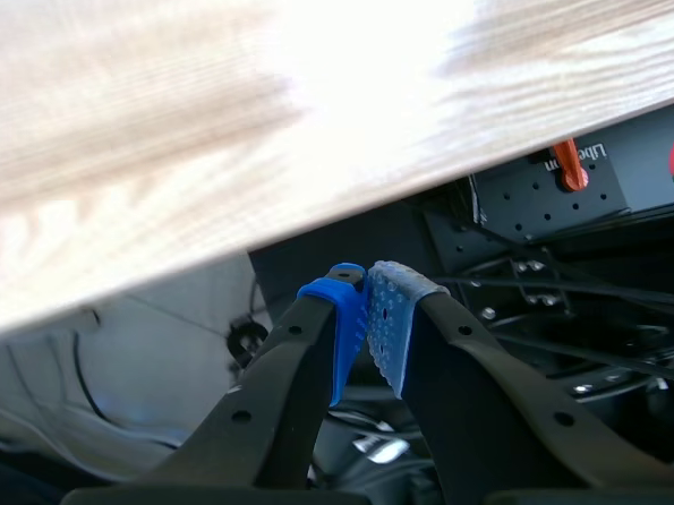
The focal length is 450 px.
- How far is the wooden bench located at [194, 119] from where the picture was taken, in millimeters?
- 162 millimeters
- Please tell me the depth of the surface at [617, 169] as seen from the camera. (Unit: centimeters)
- 43.4 centimeters
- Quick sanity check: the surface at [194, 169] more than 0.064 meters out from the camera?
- Yep
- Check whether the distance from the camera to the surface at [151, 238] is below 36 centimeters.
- Yep
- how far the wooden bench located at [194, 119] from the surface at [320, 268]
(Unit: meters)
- 0.240 meters
